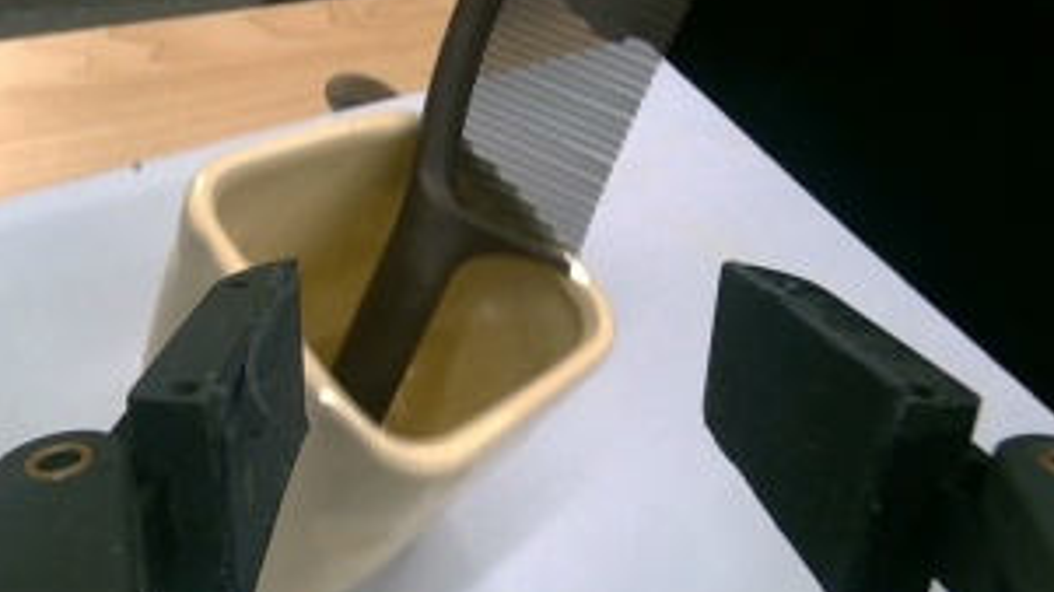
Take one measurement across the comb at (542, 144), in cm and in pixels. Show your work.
Actual size ~ 4.7 cm
Endpoints: (430, 91), (607, 176)
Apparent size = sqrt((607 - 430)**2 + (176 - 91)**2) = 196 px
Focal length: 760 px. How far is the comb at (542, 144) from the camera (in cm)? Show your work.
Depth = focal length * actual size / apparent size = 760 * 4.7 / 196 = 18.2 cm
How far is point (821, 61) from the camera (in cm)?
103.8
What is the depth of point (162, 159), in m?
0.30
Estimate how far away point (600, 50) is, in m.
0.17
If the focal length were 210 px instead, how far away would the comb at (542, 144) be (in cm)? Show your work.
Depth = focal length * actual size / apparent size = 210 * 4.7 / 196 = 5.0 cm
